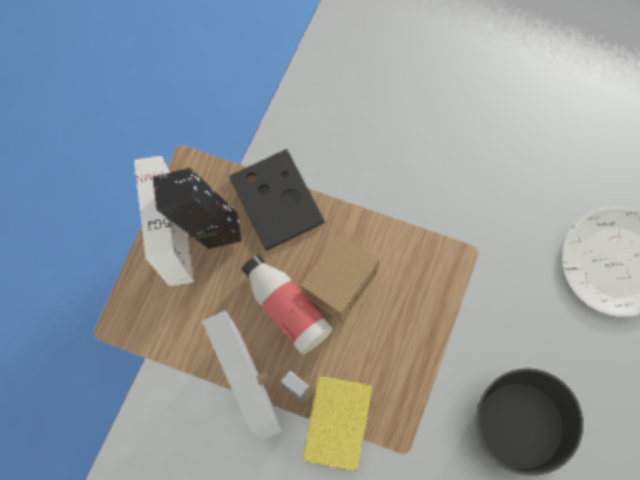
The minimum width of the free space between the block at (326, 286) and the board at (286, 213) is 4 cm.
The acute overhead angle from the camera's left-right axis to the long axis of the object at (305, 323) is 50 degrees.
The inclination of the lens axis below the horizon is 73 degrees.
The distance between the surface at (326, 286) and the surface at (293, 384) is 13 cm.
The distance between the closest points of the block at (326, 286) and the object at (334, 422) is 8 cm.
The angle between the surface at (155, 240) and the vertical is 90 degrees.
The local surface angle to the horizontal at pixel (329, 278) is 0 degrees.
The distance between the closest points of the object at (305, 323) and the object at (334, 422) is 4 cm.
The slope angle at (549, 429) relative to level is 0 degrees.
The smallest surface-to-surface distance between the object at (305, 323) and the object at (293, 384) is 3 cm.
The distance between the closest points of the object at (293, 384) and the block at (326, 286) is 9 cm.
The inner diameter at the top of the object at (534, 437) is 12 cm.
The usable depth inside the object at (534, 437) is 7 cm.
